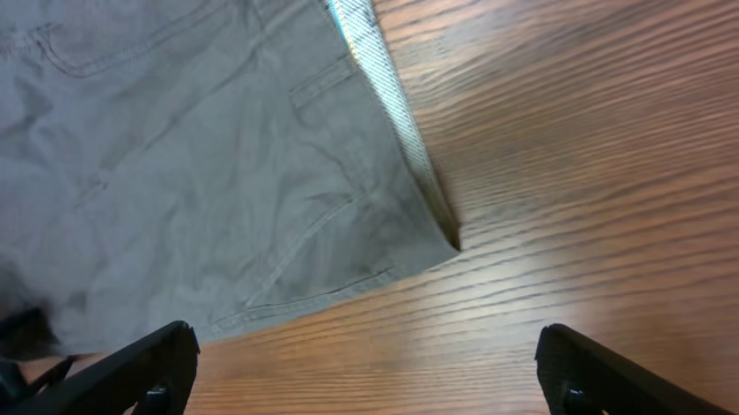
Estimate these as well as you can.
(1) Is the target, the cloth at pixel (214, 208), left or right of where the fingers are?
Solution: left
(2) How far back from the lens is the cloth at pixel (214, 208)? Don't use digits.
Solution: twenty-nine centimetres
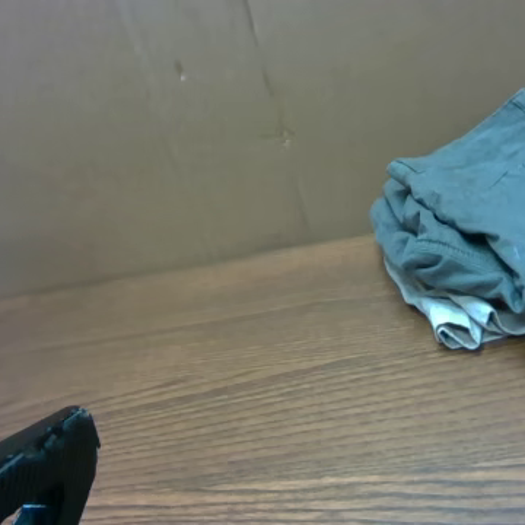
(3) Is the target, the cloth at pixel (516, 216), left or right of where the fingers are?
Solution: right
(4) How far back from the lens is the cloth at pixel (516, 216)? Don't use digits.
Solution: thirty-seven centimetres
